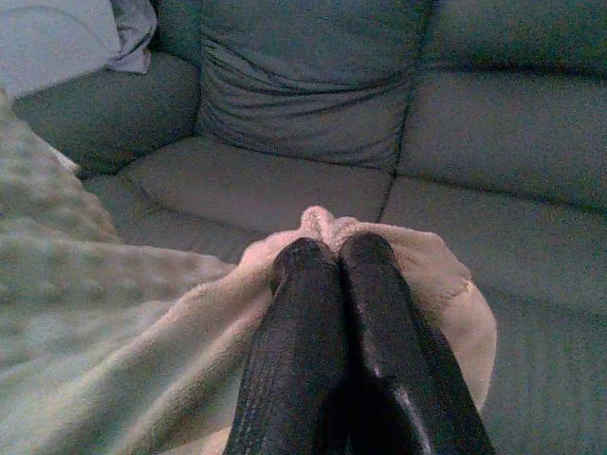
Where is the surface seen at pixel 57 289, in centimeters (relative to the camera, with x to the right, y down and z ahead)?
(-7.8, 2.1, 12.2)

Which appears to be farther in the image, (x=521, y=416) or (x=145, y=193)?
(x=145, y=193)

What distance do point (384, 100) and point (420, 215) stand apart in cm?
30.6

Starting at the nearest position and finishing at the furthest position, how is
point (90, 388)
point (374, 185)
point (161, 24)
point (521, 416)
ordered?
1. point (90, 388)
2. point (521, 416)
3. point (374, 185)
4. point (161, 24)

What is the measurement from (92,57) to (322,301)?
0.99 m

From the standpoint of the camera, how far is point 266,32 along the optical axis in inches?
33.75

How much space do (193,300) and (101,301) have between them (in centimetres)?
5.1

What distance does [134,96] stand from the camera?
87.2cm

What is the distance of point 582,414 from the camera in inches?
16.69

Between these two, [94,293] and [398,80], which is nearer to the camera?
[94,293]

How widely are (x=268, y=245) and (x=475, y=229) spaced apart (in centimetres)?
66.3

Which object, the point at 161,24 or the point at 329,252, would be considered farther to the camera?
the point at 161,24

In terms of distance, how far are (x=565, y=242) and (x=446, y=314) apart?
70.5cm

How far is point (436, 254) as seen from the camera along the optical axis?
114 millimetres

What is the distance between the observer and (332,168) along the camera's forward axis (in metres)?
0.90

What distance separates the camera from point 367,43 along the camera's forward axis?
0.83 metres

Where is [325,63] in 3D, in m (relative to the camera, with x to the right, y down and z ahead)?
(0.046, -0.352, 0.855)

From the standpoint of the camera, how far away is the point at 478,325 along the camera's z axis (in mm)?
102

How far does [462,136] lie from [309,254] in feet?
2.77

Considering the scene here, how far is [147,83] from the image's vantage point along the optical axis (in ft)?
2.99

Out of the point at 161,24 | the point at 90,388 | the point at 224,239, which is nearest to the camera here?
the point at 90,388

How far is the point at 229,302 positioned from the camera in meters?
0.10

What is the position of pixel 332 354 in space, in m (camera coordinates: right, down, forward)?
(0.004, 0.020, 0.059)
